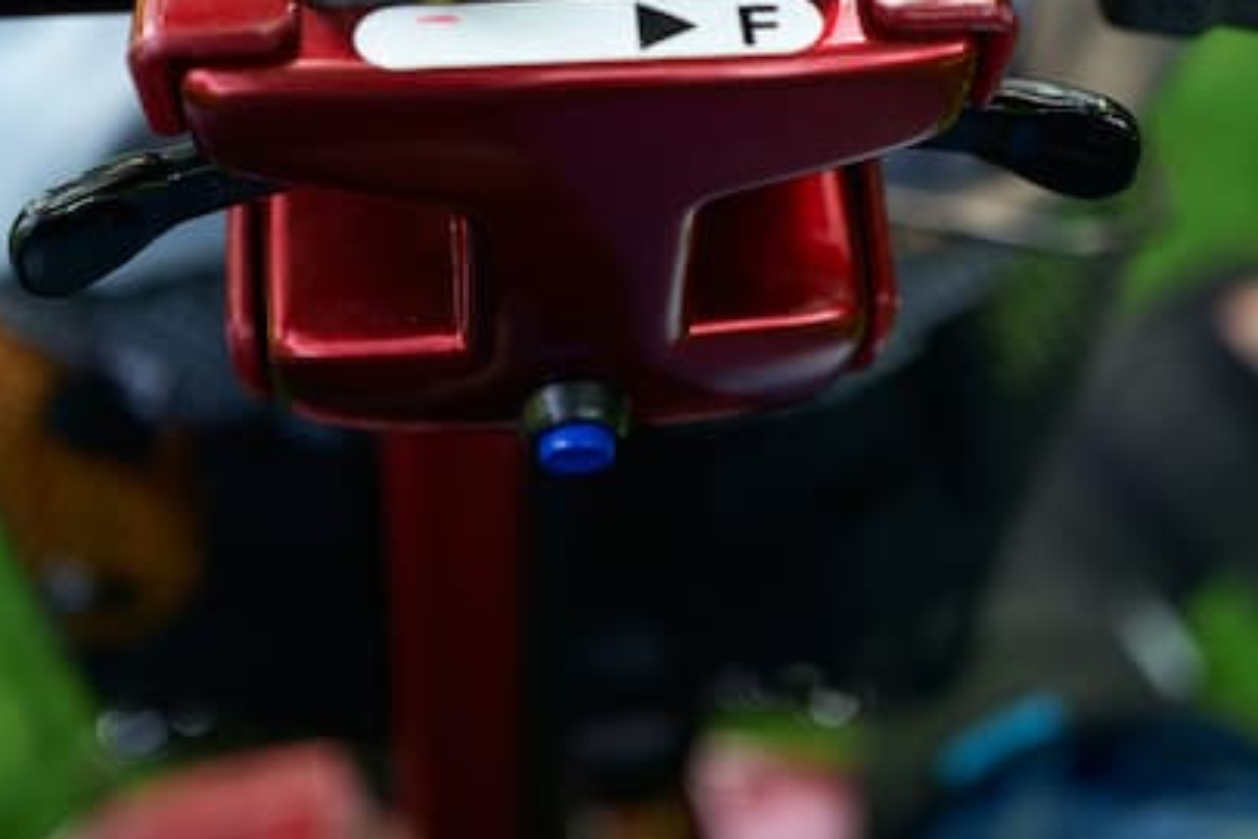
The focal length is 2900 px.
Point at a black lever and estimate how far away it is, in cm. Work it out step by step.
Position in the image: (119, 212)
Endpoints: (13, 259), (268, 181)
Span in the image = √((268 - 13)² + (259 - 181)²) = 267 px
True span ≈ 4.0 cm
Distance from the camera = focal length × true span / span in the image = 2900 × 4.0 / 267 = 43.4 cm
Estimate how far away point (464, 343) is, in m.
0.454
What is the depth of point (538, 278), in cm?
44.6
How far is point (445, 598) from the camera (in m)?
0.591
